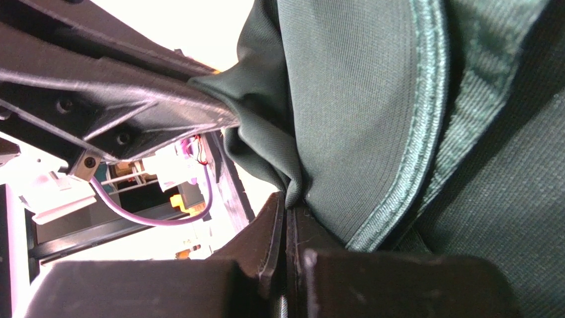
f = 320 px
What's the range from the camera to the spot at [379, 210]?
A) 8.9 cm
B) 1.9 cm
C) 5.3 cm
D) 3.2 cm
A) 8.9 cm
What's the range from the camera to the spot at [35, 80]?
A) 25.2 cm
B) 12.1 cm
B) 12.1 cm
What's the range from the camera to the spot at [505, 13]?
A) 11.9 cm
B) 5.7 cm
B) 5.7 cm
